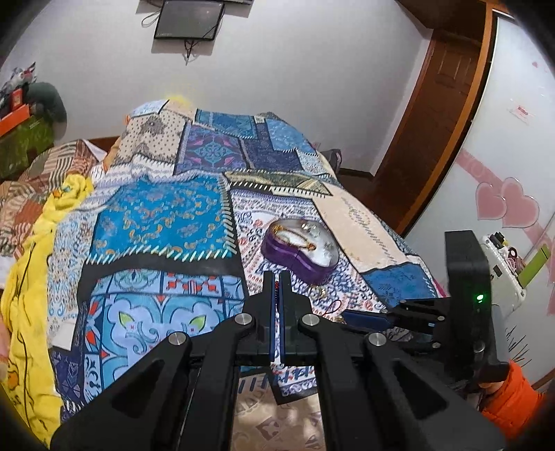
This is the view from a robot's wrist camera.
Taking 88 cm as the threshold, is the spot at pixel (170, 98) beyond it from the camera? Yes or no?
yes

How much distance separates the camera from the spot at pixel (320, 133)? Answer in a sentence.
The spot at pixel (320, 133) sits about 173.0 cm away.

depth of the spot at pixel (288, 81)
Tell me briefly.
Looks like 130.9 cm.

